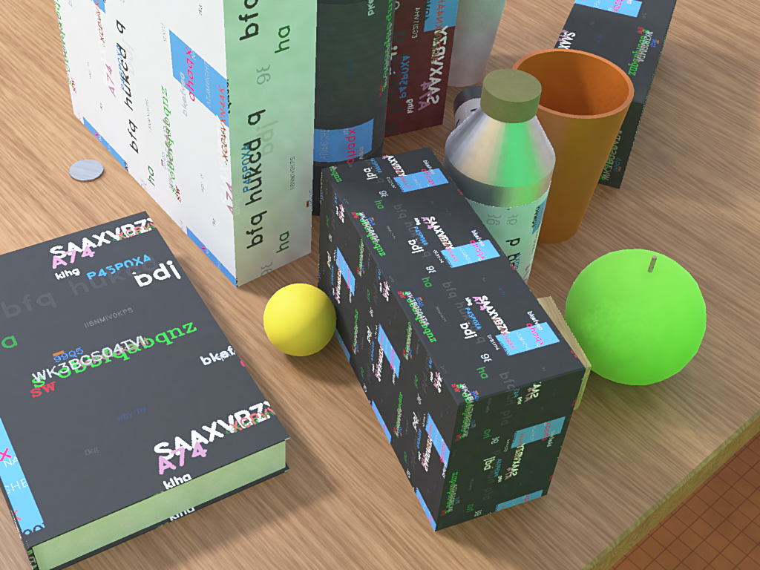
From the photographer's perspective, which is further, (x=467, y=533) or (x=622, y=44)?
(x=622, y=44)

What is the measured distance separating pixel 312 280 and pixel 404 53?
171 millimetres

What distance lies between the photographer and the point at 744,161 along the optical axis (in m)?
0.73

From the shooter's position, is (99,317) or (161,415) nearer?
(161,415)

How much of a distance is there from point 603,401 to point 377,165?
0.18 metres

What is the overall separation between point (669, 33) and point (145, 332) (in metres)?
0.53

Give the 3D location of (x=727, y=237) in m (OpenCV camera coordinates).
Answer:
(0.226, -0.031, 0.672)

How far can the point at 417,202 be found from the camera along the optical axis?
524mm

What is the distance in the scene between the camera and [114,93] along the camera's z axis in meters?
0.64

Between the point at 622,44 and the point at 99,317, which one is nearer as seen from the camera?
the point at 99,317

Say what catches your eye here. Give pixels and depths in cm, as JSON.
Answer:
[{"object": "box", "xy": [444, 337], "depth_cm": 45.9}, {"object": "coin", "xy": [86, 171], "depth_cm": 67.4}]

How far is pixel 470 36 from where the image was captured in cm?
74.0

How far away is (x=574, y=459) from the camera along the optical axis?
0.54 m

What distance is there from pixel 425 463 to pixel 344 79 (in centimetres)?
22.9

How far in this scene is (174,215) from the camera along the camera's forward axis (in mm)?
642

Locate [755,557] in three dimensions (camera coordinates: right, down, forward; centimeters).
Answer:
(49.5, 36.0, 136.5)

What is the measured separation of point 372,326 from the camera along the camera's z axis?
0.52 m

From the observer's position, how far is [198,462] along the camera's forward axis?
488 millimetres
